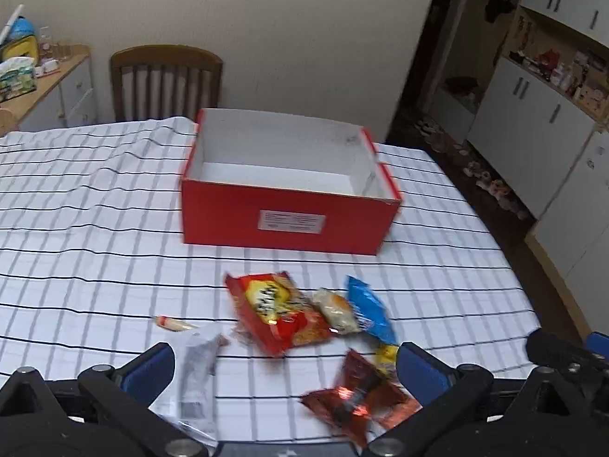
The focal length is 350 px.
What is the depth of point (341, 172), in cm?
63.6
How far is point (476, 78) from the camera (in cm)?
246.7
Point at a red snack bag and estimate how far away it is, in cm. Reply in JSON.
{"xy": [278, 314], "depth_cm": 35.7}
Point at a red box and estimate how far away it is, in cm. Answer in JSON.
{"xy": [327, 199], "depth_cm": 41.7}
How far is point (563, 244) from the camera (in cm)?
163.1
